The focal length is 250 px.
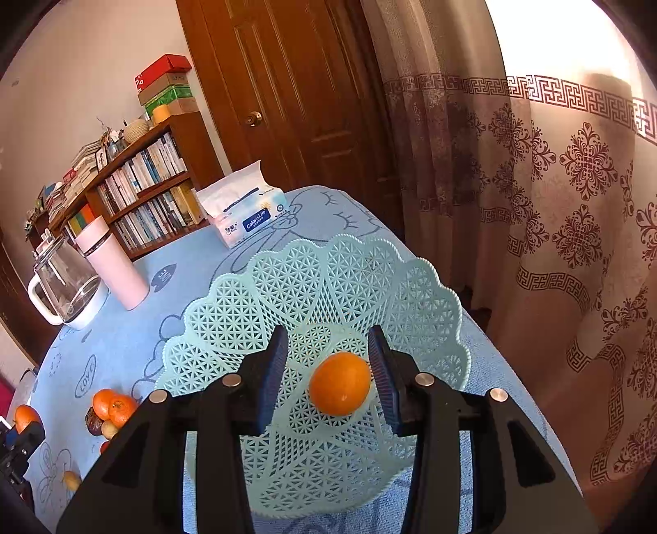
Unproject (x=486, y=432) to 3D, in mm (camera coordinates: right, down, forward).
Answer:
(48, 49, 53)

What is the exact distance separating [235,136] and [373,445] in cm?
125.5

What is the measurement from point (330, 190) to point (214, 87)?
961 millimetres

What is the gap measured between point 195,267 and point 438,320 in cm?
36.7

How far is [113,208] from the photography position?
1.063m

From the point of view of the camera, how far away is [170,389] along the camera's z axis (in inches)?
5.71

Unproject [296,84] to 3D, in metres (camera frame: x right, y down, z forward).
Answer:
(-0.128, -0.807, 0.882)

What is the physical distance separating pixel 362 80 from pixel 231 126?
636mm

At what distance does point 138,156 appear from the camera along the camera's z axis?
897mm

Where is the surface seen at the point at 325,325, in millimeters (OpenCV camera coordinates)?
(-1, 50, 221)

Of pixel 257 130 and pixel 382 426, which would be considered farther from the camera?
pixel 257 130

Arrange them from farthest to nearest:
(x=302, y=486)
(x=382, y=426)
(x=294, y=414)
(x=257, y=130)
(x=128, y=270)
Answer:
(x=257, y=130)
(x=128, y=270)
(x=294, y=414)
(x=382, y=426)
(x=302, y=486)

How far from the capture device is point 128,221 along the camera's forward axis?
1116 millimetres

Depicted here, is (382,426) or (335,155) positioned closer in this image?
(382,426)

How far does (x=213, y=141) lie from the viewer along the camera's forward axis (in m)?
1.037

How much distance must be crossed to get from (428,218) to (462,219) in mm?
119

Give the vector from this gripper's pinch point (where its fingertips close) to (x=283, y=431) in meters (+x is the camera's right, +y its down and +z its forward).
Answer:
(-0.031, 0.079, 0.021)

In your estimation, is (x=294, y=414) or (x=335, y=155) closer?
(x=294, y=414)

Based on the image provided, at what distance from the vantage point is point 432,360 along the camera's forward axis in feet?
0.446

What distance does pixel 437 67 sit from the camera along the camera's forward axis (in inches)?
18.40

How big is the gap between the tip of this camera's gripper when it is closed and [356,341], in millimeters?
75

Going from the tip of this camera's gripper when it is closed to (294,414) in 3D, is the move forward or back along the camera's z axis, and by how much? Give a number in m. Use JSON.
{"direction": "forward", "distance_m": 0.031}

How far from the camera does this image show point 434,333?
145mm

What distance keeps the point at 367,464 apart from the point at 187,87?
1395 millimetres

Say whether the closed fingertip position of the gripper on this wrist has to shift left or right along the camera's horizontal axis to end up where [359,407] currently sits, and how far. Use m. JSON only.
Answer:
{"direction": "right", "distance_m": 0.020}

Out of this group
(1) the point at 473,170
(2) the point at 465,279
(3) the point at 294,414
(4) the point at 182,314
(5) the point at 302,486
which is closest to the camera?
(5) the point at 302,486

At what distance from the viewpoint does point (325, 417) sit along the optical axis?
152mm
